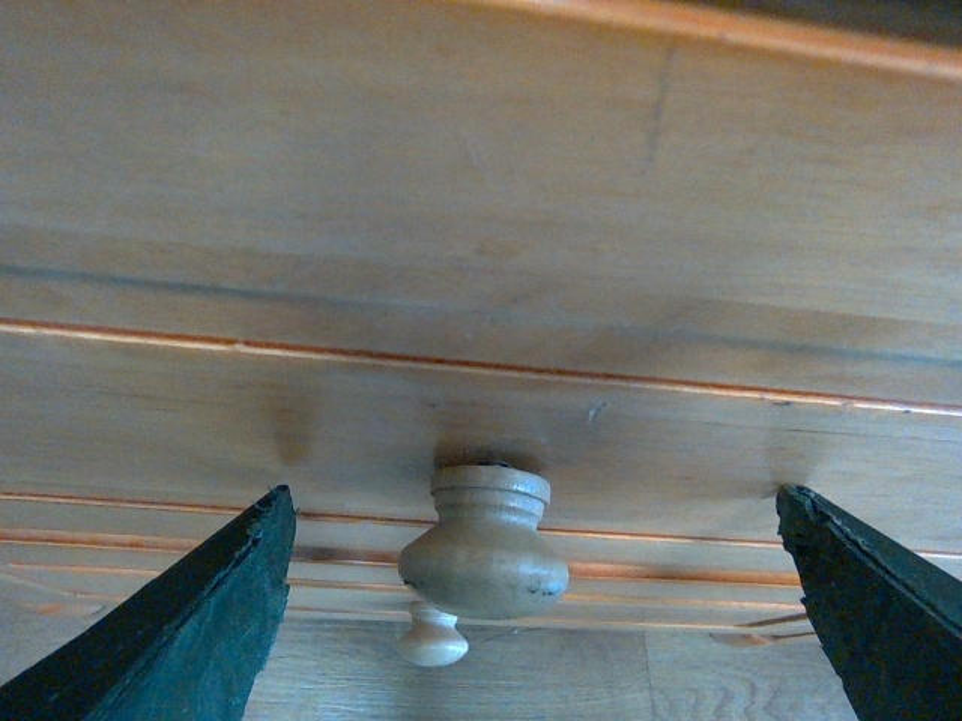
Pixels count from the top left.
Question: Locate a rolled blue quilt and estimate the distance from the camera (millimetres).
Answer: The camera can't see the rolled blue quilt from here.

